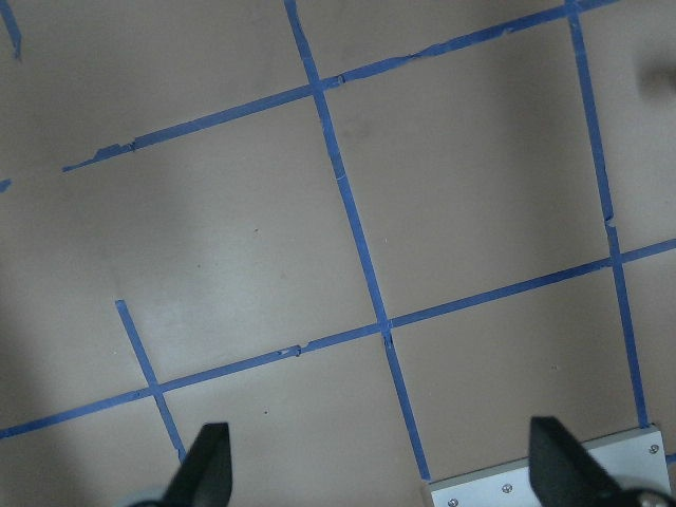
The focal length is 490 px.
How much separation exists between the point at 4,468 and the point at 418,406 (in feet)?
1.499

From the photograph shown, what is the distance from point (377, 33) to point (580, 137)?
213 millimetres

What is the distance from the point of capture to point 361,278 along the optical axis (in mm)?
490

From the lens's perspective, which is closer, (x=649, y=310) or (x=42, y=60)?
(x=42, y=60)

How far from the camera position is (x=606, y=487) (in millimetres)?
110

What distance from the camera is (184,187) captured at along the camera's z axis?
1.533ft

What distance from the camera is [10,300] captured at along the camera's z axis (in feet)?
1.609

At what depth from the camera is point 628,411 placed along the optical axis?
52.7 centimetres

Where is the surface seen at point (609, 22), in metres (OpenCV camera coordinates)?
(0.242, -0.207, 0.439)

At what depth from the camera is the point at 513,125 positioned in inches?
18.02

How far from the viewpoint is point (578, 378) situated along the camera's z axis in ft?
1.695

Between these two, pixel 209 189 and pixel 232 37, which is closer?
pixel 232 37

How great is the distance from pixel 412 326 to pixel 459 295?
5.8 cm

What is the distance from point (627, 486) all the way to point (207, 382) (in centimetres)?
47.4

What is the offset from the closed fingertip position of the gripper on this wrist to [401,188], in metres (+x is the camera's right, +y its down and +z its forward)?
(0.047, -0.120, 0.310)

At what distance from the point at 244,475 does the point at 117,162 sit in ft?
1.162

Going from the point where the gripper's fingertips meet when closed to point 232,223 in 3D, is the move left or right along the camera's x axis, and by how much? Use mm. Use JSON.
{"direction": "left", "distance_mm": 116}

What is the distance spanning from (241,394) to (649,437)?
1.446 feet

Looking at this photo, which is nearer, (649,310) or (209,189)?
(209,189)

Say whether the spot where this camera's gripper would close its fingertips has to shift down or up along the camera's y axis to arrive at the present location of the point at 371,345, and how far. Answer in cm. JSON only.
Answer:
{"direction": "down", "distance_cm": 3.7}

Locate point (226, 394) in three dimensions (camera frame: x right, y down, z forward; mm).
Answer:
(-119, 148, 516)

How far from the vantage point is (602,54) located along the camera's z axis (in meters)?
0.444

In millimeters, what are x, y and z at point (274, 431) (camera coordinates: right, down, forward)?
(-71, 191, 526)

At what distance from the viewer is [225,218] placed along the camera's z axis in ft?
1.556

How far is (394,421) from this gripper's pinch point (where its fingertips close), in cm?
38.9
